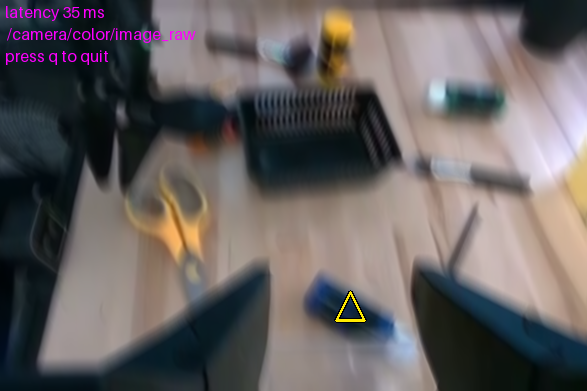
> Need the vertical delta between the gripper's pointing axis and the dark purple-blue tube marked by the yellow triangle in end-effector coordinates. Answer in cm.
down 13.3
